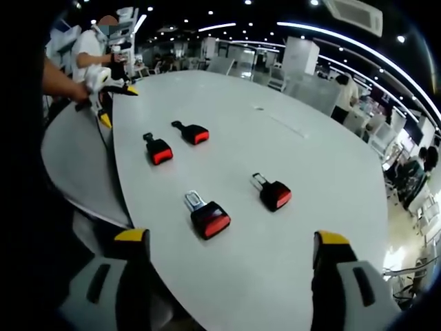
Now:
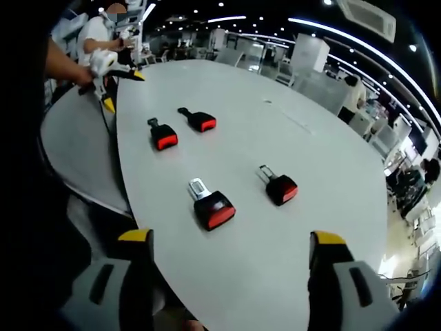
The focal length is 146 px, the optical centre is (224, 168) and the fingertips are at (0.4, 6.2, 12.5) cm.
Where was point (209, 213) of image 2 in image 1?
[205, 223]
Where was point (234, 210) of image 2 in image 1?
[229, 219]
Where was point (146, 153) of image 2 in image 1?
[143, 167]
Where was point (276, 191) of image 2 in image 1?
[270, 197]
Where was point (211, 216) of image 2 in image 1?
[207, 225]
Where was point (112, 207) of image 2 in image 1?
[114, 221]
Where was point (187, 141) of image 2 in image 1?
[181, 154]
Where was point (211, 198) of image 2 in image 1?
[206, 208]
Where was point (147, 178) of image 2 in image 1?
[145, 192]
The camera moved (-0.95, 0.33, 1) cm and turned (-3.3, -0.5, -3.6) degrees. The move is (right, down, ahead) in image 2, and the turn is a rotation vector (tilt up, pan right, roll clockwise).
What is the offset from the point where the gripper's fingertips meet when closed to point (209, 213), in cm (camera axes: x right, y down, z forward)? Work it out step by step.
Match in image 1: (205, 223)
Lens distortion: small
Without the rotation = (205, 223) rotated by (3.3, 0.5, 3.6) degrees = (204, 212)
Disparity in x = 204 - 209 = -5 px, too small to triangulate
Depth ≈ 19.1 cm
Right of the camera ≈ -2.1 cm
Down from the camera ≈ 6.2 cm
Offset = (right, down, depth) - fingertips = (-2.1, 6.2, 19.1) - (0.4, 6.2, 12.5) = (-2.5, 0.0, 6.6) cm
Between the fingers? no
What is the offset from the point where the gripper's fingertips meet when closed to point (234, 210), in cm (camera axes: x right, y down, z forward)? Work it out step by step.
Match in image 1: (229, 219)
Lens distortion: small
Without the rotation = (229, 219) rotated by (3.3, 0.5, 3.6) degrees = (227, 210)
Disparity in x = 227 - 234 = -7 px, too small to triangulate
Depth ≈ 20.6 cm
Right of the camera ≈ 1.4 cm
Down from the camera ≈ 6.1 cm
Offset = (right, down, depth) - fingertips = (1.4, 6.1, 20.6) - (0.4, 6.2, 12.5) = (1.0, -0.1, 8.1) cm
Between the fingers? no
